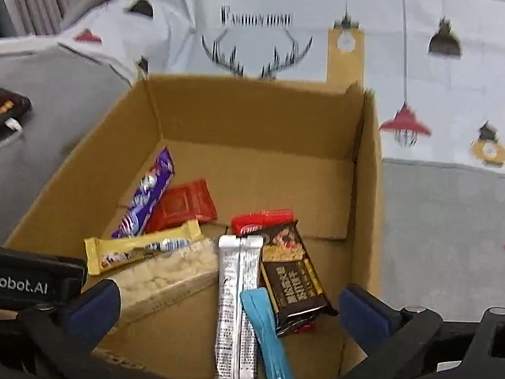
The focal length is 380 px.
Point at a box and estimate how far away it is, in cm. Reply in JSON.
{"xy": [268, 146], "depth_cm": 48.5}
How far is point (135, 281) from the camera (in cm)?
33.0
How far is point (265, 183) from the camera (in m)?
0.449
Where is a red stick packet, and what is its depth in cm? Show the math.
Location: (189, 201)
Edges: (153, 209), (212, 199)
Span in the image = √((212 − 153)² + (209 − 199)²) = 60 px
Real span ≈ 6.5 cm
Depth = focal length × real span ÷ span in the image = 380 × 6.5 ÷ 60 = 41.2 cm
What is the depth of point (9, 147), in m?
0.350
